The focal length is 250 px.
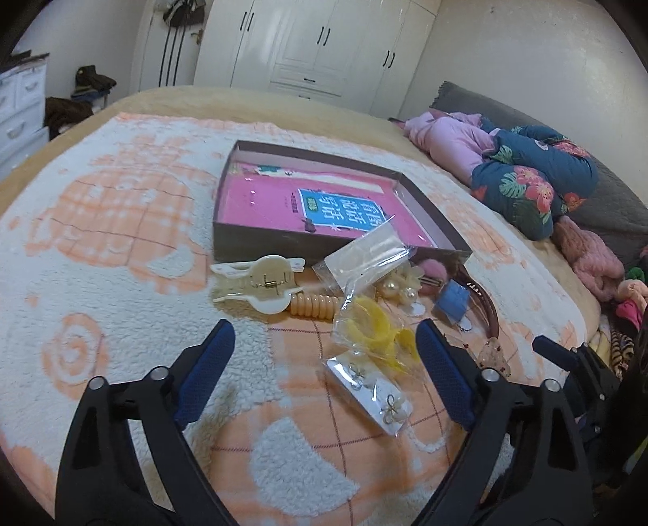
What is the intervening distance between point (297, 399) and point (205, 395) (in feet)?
0.234

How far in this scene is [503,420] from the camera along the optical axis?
0.044m

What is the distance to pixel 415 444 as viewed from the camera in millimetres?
121

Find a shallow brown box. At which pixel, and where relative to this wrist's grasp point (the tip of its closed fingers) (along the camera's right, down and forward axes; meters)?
(227,242), offset (-0.078, -0.047, 0.062)

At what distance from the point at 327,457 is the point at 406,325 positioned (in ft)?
0.432

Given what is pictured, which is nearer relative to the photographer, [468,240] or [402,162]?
[468,240]

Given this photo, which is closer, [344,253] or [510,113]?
[344,253]

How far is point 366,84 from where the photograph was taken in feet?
7.428

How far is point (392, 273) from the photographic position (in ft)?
0.724

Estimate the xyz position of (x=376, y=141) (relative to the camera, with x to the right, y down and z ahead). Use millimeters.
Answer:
(188, -419, 819)

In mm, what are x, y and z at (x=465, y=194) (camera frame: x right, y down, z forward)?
(420, -190, 641)

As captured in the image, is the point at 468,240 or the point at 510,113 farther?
the point at 510,113

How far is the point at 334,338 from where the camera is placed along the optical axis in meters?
0.147

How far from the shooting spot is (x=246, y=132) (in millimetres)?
477

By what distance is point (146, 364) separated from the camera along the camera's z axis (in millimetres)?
112

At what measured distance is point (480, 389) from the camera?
0.061 m

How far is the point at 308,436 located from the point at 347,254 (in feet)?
0.467

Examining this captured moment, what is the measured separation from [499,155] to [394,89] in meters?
2.333

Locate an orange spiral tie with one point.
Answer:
(314, 305)

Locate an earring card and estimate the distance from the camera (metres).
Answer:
(376,392), 0.136 metres
